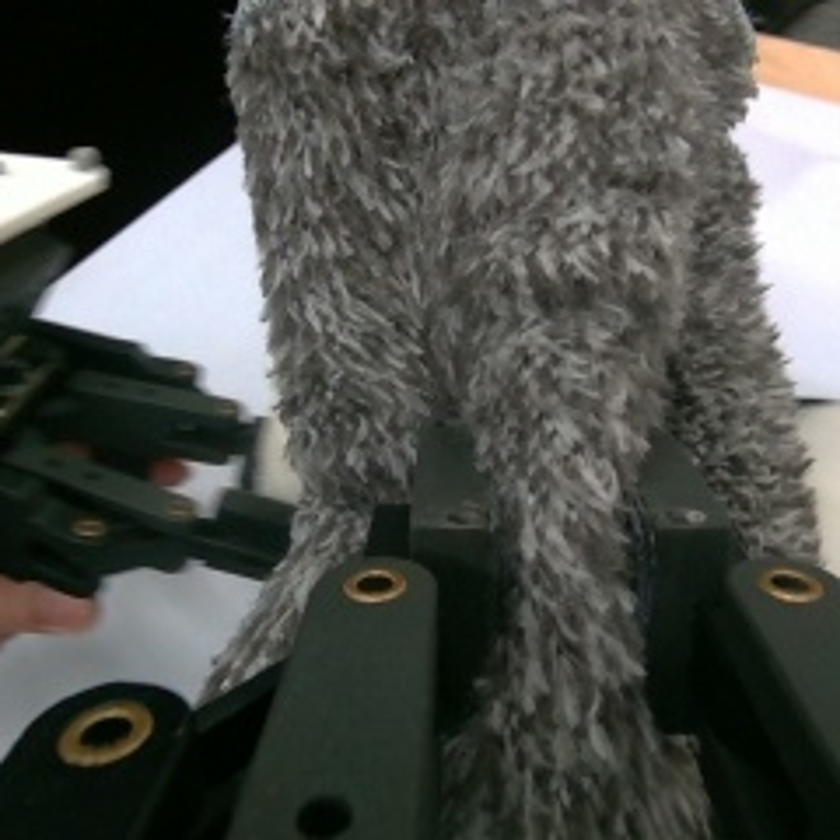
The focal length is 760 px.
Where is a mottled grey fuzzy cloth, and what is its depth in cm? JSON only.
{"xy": [505, 187], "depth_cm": 8.9}
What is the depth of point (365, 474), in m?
0.10
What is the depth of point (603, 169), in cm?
8.7
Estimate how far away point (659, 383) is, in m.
0.09
